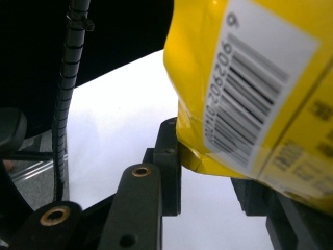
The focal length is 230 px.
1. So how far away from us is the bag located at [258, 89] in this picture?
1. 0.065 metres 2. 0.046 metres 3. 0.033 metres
2
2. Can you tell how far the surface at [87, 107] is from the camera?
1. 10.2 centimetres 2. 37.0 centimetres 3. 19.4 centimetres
2
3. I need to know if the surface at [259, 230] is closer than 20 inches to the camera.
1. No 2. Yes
2
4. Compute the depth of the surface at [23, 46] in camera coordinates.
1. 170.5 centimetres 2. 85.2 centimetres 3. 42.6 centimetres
2
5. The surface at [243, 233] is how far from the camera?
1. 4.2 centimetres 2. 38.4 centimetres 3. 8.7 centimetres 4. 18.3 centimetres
4
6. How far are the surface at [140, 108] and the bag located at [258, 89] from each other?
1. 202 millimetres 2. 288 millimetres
2
